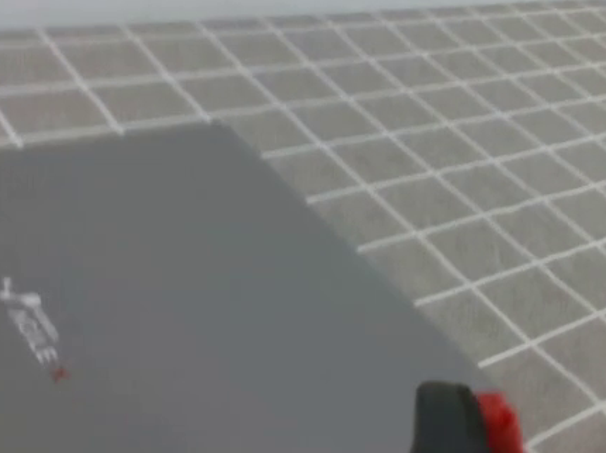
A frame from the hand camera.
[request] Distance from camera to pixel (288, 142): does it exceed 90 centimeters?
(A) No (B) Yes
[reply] A
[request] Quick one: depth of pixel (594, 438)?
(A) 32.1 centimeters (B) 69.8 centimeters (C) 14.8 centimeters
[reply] A
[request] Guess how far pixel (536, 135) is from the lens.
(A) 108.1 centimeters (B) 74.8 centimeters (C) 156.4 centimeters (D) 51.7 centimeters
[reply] D
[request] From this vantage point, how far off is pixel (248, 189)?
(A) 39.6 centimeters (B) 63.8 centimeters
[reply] A
